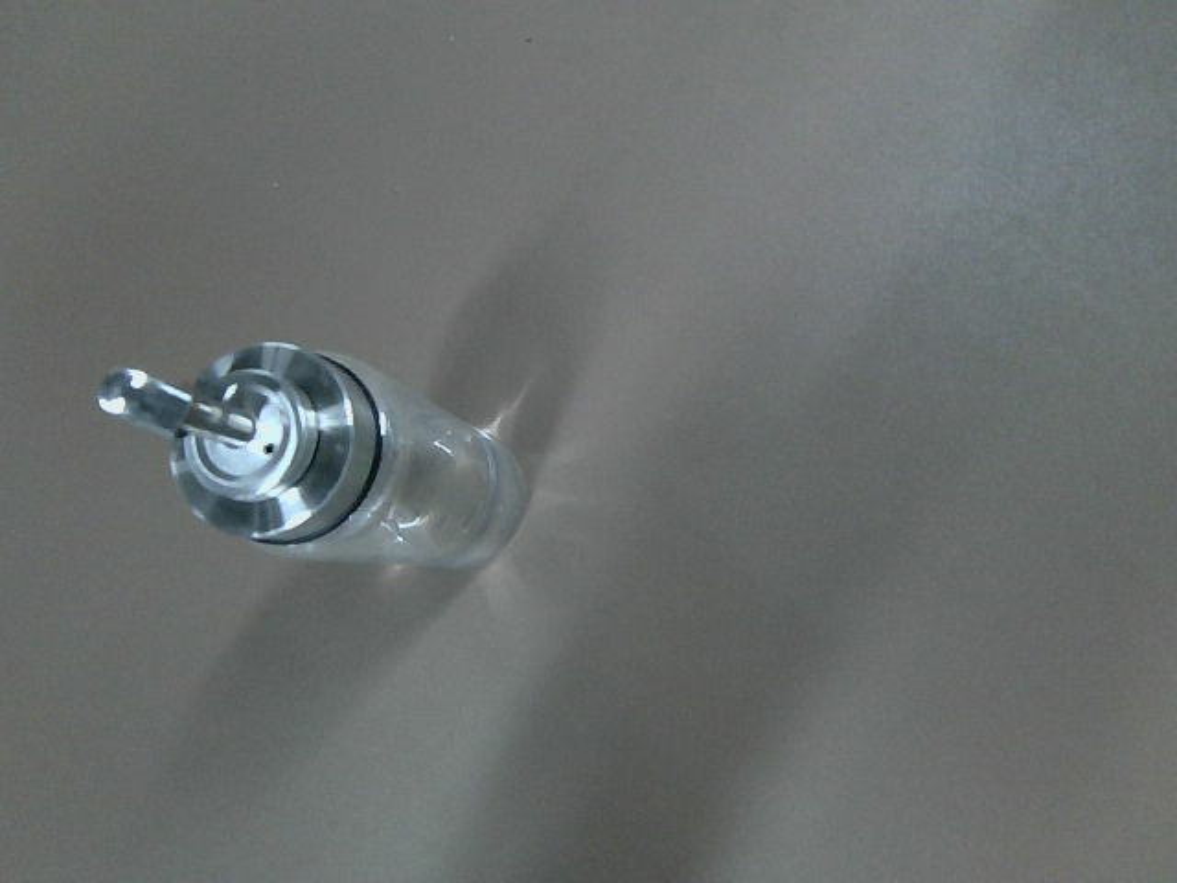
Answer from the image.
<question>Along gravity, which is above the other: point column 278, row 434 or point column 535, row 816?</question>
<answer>Point column 278, row 434.</answer>
